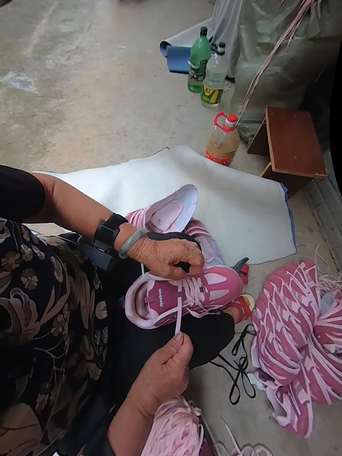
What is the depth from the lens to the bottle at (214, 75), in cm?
118.9
